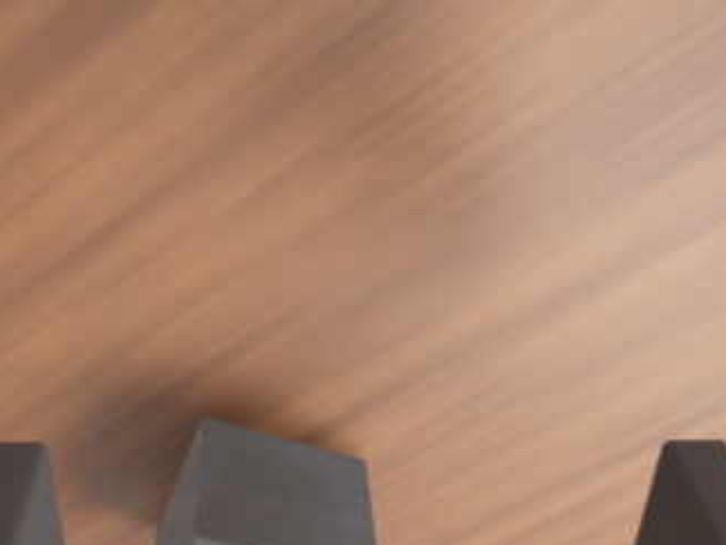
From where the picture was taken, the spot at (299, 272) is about 18.2 cm away.
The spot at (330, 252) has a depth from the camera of 18.1 cm.
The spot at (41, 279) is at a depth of 17.8 cm.
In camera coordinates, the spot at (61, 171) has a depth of 16.8 cm.
